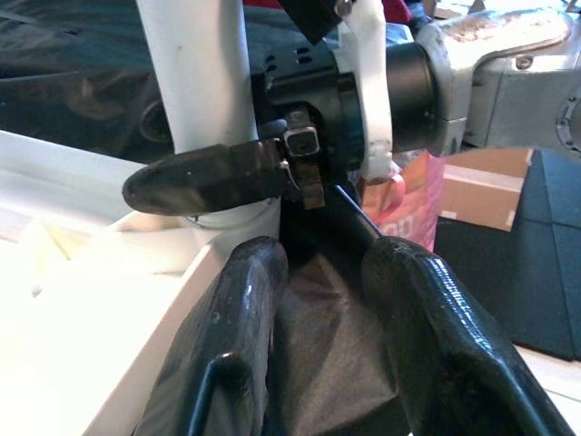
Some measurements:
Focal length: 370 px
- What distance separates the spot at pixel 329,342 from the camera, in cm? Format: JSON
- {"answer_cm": 15.0}
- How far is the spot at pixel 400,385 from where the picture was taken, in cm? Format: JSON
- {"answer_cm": 8.0}
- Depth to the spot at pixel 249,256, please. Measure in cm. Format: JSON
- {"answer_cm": 8.3}
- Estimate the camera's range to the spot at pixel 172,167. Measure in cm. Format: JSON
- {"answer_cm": 12.5}
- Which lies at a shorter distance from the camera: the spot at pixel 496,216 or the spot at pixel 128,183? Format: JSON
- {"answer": "spot at pixel 128,183"}
